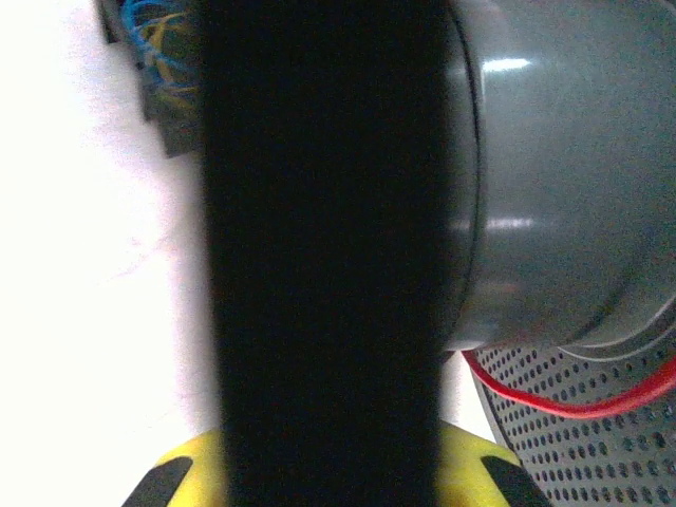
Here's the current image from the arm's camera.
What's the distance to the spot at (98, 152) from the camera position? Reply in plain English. The z-distance from the camera to the spot at (98, 152) is 37.7 cm.
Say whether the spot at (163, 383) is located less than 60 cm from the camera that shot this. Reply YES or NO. YES.
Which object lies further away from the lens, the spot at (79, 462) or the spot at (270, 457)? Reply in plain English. Between the spot at (270, 457) and the spot at (79, 462), the one that lies farther from the camera is the spot at (79, 462).
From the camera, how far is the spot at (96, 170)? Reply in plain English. The spot at (96, 170) sits 37.2 cm from the camera.
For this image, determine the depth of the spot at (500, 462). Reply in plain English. From where the picture was taken, the spot at (500, 462) is about 6.2 cm away.
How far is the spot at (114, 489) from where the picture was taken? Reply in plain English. The distance between the camera and the spot at (114, 489) comes out to 31.4 cm.
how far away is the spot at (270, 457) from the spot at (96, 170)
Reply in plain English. distance from the spot at (96, 170) to the spot at (270, 457) is roughly 38.3 cm
